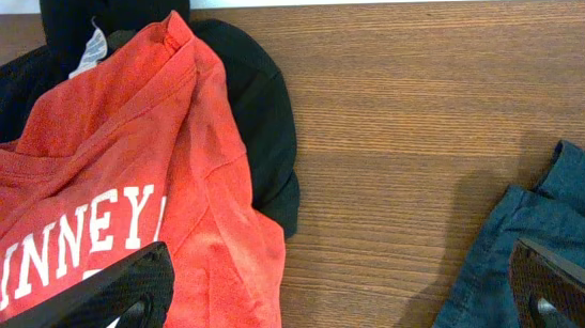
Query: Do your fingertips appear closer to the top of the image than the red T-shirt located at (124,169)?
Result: No.
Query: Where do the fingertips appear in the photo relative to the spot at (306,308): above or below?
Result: Above.
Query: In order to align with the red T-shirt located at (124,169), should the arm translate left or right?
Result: Left.
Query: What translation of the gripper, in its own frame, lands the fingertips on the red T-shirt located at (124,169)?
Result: Left 6.0 inches, then down 2.2 inches, then forward 5.4 inches.
